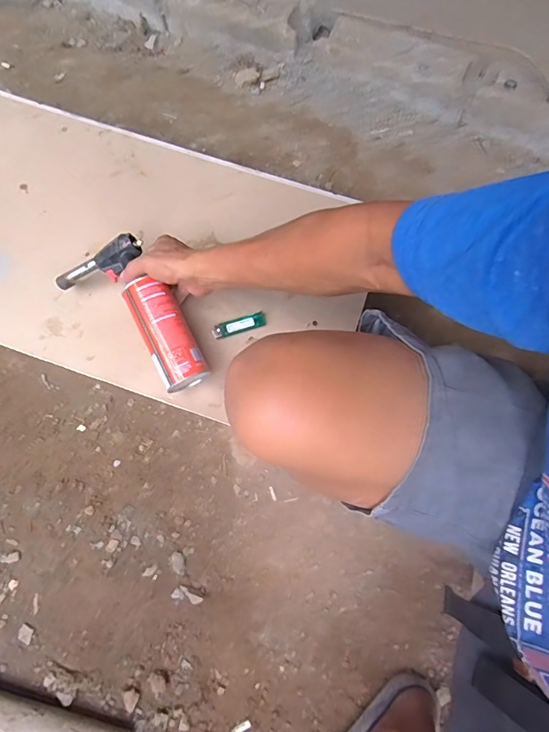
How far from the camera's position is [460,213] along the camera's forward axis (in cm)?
32.0

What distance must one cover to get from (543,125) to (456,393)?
0.949m

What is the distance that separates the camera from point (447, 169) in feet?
3.418

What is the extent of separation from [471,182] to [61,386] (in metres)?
1.017

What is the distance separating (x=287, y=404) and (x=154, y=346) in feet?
1.106

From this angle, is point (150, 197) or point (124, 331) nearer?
point (124, 331)

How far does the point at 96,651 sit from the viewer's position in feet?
2.483

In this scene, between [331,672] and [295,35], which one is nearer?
[331,672]

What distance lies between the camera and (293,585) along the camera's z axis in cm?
77.3

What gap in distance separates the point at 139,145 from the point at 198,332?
1.230ft

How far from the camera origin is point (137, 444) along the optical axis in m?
0.857

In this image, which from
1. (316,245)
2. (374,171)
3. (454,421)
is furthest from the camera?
(374,171)

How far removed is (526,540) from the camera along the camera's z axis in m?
0.394

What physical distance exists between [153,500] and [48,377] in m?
0.332

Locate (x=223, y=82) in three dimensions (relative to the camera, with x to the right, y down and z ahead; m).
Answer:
(-0.132, -0.738, 1.148)

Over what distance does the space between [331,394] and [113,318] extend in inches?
18.25

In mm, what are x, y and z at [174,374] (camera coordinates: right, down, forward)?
(-137, 12, 603)

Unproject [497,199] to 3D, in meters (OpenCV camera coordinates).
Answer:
(0.152, -0.113, 0.301)

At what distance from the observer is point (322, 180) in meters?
1.037

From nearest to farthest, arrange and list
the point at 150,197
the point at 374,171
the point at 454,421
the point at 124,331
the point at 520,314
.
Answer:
the point at 520,314 < the point at 454,421 < the point at 124,331 < the point at 150,197 < the point at 374,171

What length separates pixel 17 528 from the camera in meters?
0.812

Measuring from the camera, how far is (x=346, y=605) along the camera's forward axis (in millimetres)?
759
